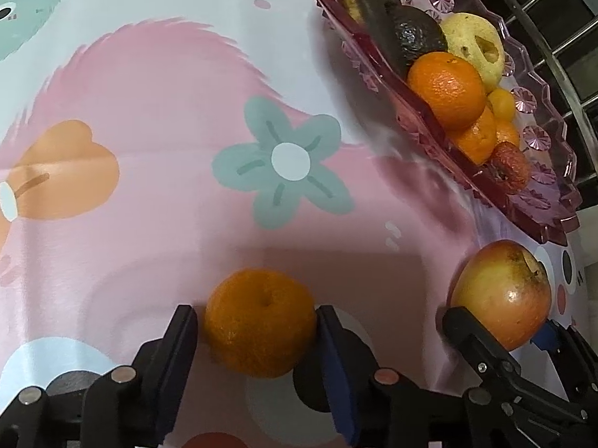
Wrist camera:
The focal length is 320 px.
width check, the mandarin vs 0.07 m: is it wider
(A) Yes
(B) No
B
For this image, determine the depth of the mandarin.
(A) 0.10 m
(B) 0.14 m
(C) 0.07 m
A
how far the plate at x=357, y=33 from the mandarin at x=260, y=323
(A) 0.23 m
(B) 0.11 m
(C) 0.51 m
B
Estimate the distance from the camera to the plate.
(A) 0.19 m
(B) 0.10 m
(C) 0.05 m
B
